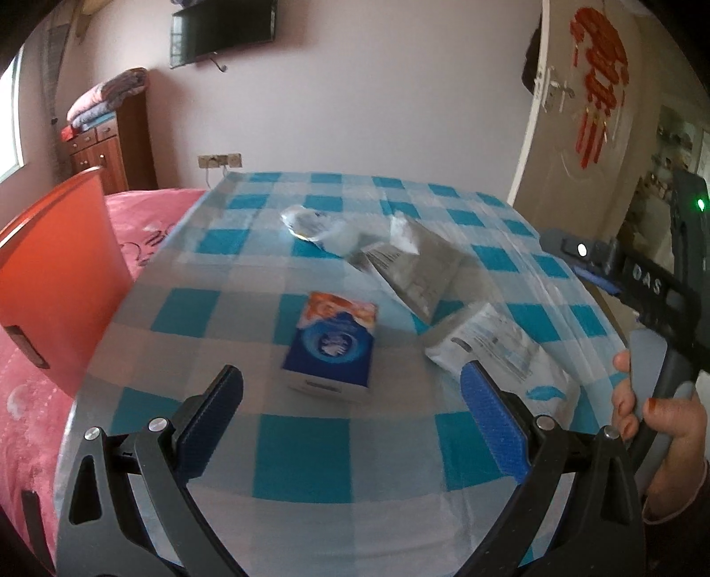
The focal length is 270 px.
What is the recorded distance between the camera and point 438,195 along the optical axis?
0.464 metres

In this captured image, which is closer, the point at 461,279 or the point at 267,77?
the point at 461,279

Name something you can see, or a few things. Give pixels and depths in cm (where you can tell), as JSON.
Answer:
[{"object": "checked worktop", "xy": [306, 453], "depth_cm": 13.9}, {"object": "blue tissue packet", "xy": [333, 342], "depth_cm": 17.1}, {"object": "grey pouch", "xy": [410, 271], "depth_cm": 23.2}, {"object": "orange bin", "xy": [53, 275]}, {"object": "pink bed", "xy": [26, 426]}, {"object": "crumpled clear wrapper", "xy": [317, 229]}]

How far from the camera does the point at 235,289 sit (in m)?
0.233

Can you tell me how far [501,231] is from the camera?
0.388 m

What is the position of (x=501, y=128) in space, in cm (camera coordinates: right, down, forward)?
(81.9, -88.5, 112.9)

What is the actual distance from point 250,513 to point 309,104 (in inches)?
62.27

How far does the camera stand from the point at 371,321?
0.620ft

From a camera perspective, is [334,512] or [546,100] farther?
[546,100]

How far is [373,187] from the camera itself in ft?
1.480

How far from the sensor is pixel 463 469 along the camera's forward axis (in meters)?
0.133

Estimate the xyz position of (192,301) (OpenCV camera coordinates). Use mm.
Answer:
(-143, 10, 216)

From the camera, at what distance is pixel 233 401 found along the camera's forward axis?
0.096 metres

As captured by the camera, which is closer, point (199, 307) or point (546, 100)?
point (199, 307)

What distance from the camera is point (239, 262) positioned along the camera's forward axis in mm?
263

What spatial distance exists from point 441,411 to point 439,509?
0.069 m

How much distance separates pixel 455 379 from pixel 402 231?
0.524ft

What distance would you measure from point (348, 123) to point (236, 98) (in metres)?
0.689
